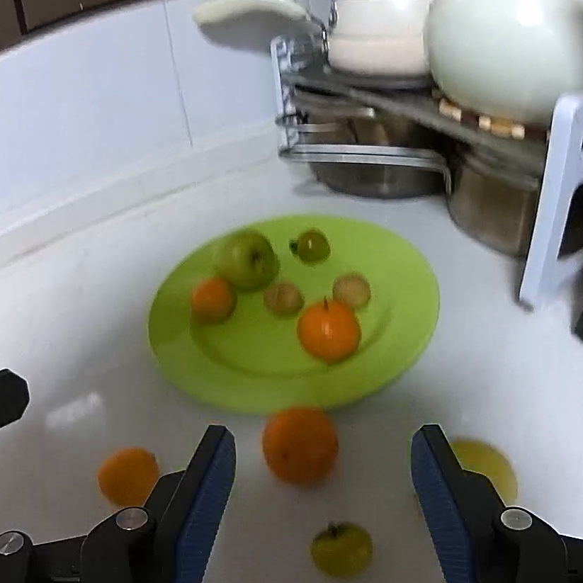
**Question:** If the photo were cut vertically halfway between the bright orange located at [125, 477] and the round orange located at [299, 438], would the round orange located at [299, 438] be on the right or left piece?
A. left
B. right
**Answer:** B

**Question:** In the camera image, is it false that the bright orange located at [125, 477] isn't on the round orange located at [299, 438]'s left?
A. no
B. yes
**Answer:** B

